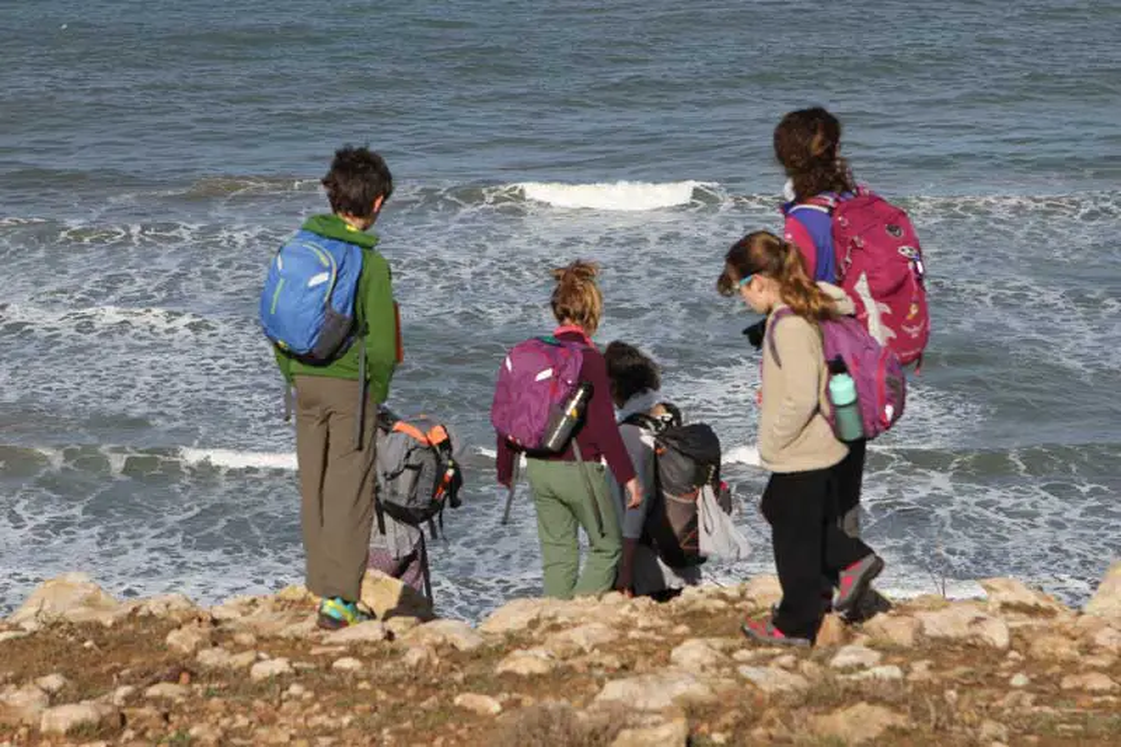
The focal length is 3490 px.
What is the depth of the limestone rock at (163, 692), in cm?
1150.0
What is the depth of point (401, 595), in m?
15.055
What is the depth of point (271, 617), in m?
13.516
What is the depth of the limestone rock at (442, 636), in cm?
1298.4
